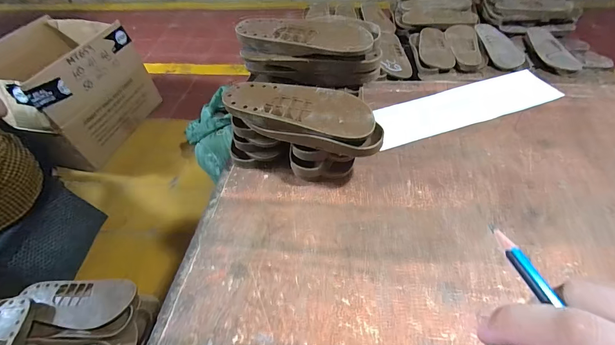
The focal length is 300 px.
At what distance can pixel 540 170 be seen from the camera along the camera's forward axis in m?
0.462

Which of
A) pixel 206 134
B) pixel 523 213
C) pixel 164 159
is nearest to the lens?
pixel 523 213

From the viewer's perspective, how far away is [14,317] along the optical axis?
60.7cm

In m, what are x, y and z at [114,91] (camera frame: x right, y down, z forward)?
(-0.810, -0.342, 1.309)

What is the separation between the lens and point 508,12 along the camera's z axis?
1031 millimetres

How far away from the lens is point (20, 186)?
0.839m

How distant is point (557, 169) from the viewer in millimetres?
460

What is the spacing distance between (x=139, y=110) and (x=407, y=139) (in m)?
1.365

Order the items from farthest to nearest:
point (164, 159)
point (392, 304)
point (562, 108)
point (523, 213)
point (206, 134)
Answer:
point (164, 159) > point (206, 134) > point (562, 108) > point (523, 213) > point (392, 304)

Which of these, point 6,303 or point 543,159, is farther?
point 6,303

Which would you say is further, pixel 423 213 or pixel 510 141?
pixel 510 141

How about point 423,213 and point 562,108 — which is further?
point 562,108

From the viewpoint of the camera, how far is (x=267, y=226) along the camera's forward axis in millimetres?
449

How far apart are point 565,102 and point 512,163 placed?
0.697 feet

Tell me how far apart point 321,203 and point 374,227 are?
0.283ft

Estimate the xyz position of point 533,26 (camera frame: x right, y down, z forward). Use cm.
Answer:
(79.4, -51.2, 101.8)

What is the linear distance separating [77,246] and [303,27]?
1.027 meters

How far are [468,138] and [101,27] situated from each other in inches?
57.70

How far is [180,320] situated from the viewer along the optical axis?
1.249 feet

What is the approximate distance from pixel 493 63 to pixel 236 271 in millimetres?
909

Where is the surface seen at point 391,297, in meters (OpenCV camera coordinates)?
(0.103, 0.152, 0.372)

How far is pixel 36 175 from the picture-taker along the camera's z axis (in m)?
0.855

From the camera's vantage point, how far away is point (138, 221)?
3.754ft
